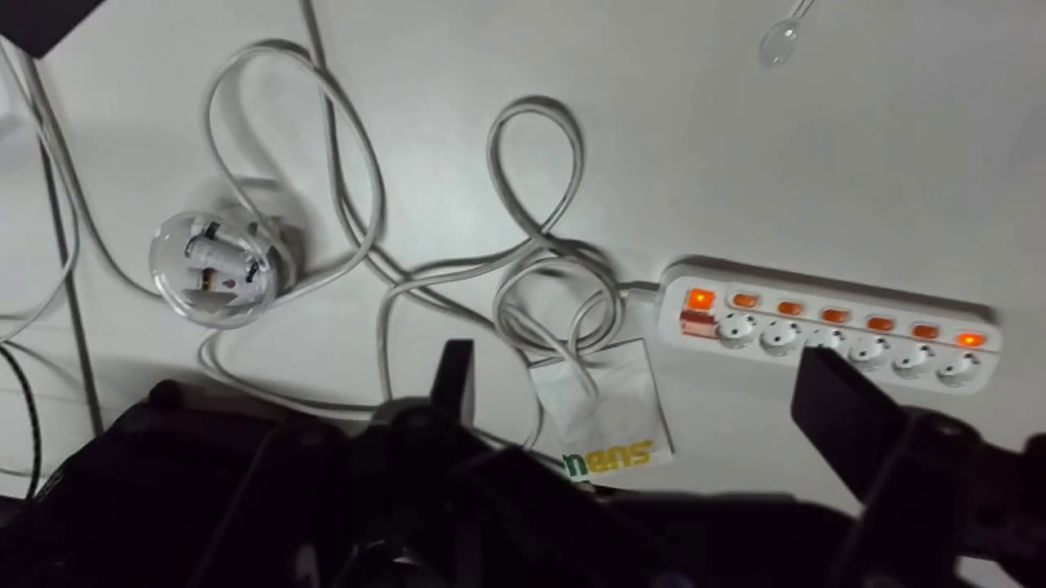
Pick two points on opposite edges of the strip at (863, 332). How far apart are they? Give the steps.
Actual span ≈ 32.0 cm
Opposite edges: (661, 297), (1000, 356)
Apparent span = √((1000 - 661)² + (356 - 297)²) = 344 px
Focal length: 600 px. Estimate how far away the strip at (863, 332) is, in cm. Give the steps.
Depth = focal length × actual span / apparent span = 600 × 32.0 / 344 = 55.8 cm
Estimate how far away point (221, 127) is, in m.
0.583
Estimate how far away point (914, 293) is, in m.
0.585
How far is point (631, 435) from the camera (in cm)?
66.1
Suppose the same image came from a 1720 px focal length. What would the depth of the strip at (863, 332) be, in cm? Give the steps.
Depth = focal length × actual span / apparent span = 1720 × 32.0 / 344 = 160.0 cm
